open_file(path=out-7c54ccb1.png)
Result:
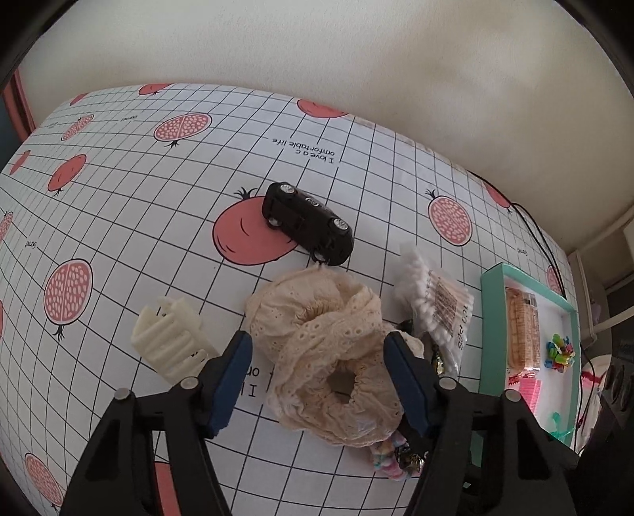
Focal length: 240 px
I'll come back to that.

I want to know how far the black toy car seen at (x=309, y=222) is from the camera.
6 inches

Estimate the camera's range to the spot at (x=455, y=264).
8 inches

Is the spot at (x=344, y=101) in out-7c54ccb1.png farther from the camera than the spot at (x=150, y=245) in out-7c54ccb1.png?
Yep

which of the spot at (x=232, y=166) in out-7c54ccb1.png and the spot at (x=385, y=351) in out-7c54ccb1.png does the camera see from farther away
The spot at (x=232, y=166) in out-7c54ccb1.png

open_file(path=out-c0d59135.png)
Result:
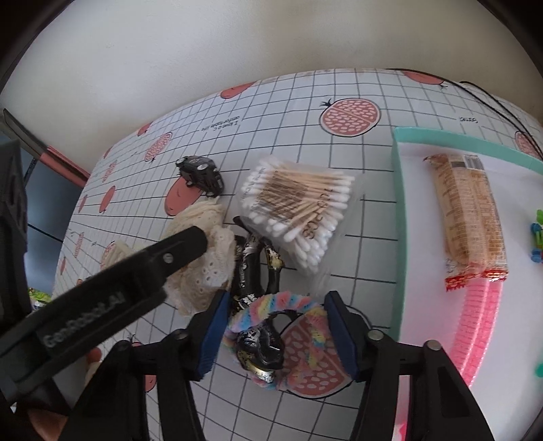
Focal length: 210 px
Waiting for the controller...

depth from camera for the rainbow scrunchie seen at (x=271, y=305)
4 inches

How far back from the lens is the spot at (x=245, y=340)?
4 inches

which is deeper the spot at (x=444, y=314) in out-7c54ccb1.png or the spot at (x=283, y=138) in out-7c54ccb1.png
The spot at (x=283, y=138) in out-7c54ccb1.png

